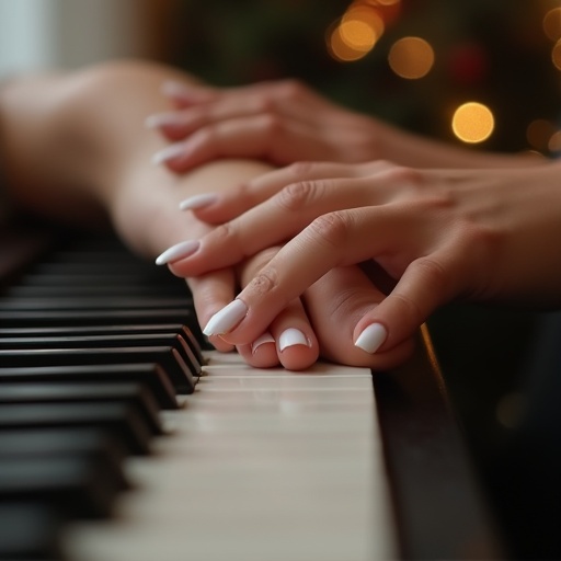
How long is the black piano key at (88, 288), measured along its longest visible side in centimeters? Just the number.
9.0
